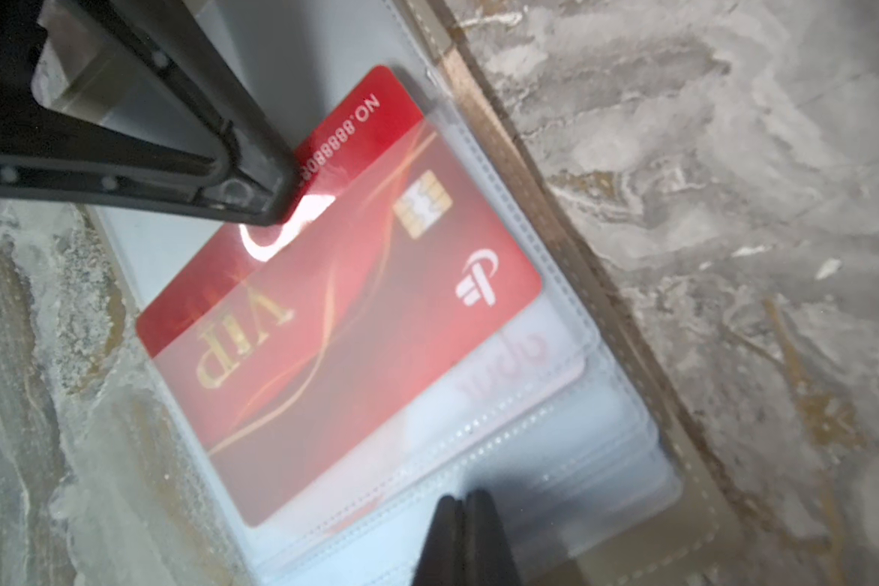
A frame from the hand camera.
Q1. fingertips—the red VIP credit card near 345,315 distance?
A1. 4.3 centimetres

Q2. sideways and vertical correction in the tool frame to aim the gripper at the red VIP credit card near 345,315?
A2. 2.3 centimetres left / 2.7 centimetres up

